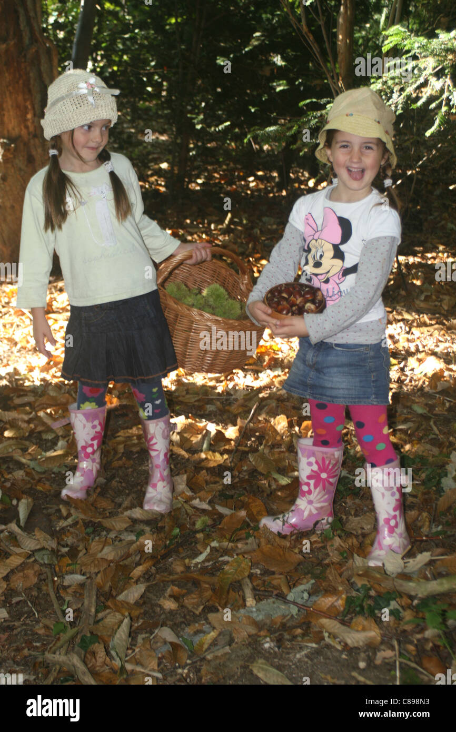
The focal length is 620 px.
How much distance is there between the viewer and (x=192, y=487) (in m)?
3.39

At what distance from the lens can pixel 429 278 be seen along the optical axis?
6098mm

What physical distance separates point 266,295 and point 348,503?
49.2 inches

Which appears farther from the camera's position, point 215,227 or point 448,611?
point 215,227

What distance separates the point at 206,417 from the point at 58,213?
1.82 m

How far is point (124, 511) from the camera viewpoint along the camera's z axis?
3193mm

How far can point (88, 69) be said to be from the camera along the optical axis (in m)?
6.92

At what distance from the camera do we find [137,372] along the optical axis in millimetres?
2961

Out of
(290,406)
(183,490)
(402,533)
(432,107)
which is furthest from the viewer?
(432,107)

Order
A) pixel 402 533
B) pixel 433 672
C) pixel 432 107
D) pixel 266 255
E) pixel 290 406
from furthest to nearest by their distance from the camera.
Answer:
pixel 266 255
pixel 432 107
pixel 290 406
pixel 402 533
pixel 433 672

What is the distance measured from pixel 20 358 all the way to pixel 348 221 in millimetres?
3190

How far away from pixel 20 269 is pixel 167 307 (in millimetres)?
804

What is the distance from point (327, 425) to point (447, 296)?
3424 mm

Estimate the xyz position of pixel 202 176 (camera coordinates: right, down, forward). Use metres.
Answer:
(-0.33, -2.46, 8.09)

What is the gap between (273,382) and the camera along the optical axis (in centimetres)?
447

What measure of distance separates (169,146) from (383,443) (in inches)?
247

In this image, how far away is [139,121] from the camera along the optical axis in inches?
302

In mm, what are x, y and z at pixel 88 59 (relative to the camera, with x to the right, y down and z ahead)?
(-1461, -3206, 6516)

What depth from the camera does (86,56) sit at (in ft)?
20.2

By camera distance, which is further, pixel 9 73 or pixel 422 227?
pixel 422 227

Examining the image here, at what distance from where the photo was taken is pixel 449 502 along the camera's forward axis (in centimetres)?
309

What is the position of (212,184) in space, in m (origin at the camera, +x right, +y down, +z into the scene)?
(-0.20, -2.38, 8.14)

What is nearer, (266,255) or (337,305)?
(337,305)
